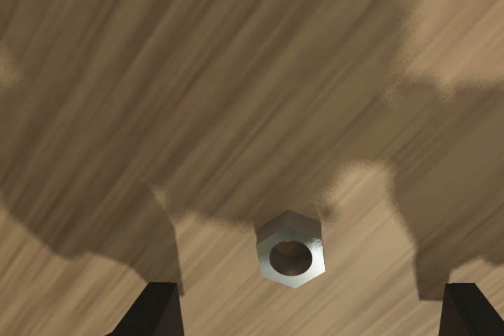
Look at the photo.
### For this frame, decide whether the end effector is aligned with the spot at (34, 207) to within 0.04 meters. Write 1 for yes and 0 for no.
0

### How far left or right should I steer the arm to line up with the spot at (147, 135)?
3.9 centimeters left

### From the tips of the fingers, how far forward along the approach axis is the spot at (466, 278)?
about 1.2 centimeters

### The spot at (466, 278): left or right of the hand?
right

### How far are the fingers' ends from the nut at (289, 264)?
about 1.5 centimeters

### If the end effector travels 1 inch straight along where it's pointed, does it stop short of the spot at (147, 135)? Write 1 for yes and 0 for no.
0

